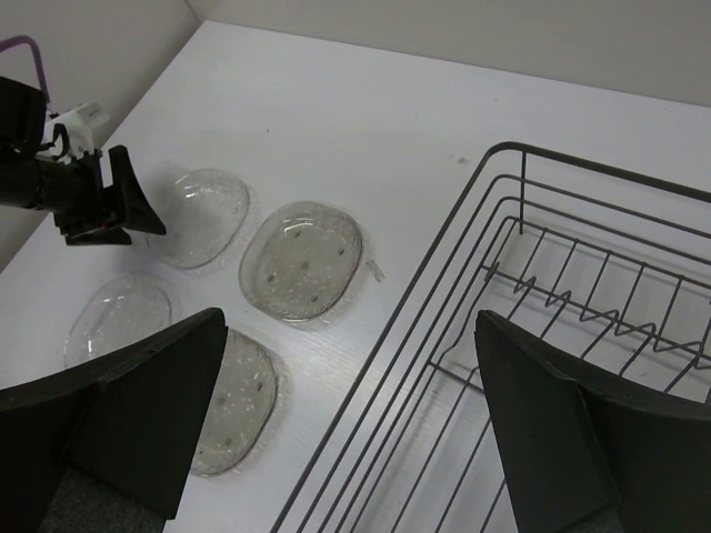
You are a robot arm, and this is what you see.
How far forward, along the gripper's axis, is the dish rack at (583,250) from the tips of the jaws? 206 millimeters
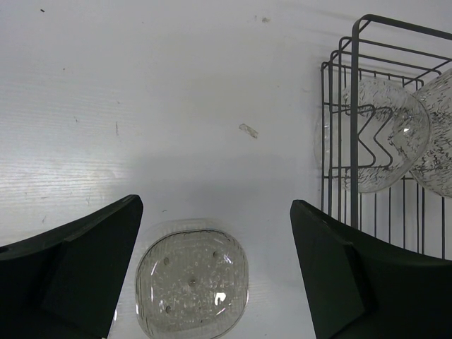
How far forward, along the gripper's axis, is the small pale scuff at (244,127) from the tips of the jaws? 214 millimeters
